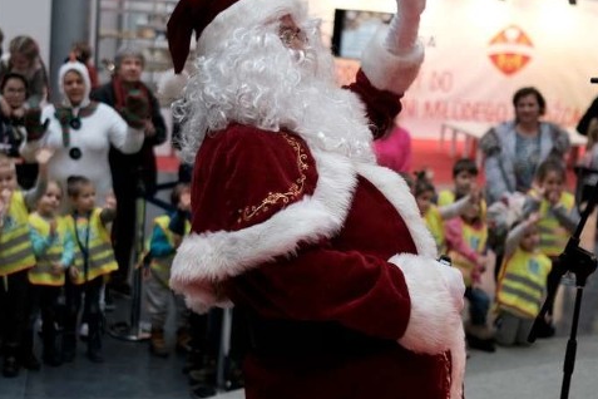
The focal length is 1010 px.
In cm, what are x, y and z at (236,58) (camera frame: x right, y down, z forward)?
(-13, -30, 216)

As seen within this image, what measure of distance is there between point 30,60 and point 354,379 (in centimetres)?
476

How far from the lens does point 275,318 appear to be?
2.08m

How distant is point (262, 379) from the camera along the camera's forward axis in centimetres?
218

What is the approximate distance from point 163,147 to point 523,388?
8065 millimetres

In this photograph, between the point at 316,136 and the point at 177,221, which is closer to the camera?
the point at 316,136

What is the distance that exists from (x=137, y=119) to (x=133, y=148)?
0.61 feet

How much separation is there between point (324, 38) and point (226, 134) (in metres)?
0.56

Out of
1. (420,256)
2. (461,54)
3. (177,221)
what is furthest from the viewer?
(461,54)

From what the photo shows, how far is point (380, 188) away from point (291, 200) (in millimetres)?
302

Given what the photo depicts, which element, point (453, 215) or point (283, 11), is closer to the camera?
point (283, 11)

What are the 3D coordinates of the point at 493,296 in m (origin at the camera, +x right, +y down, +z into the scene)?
(1.29, 0.64, 6.76)

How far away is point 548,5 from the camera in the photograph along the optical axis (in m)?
13.7

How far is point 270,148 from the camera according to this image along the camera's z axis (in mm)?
2045

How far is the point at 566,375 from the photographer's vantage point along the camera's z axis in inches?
103

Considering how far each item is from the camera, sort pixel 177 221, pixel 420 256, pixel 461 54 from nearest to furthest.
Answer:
pixel 420 256
pixel 177 221
pixel 461 54

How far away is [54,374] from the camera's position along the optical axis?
516 cm

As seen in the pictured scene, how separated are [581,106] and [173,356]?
1000 centimetres

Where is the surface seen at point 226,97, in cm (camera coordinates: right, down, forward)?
(-15, -21, 210)

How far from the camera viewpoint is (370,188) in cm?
222

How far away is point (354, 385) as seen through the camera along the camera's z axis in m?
2.09

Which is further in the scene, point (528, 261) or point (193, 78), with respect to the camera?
point (528, 261)

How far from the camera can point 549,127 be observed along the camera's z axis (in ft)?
20.2
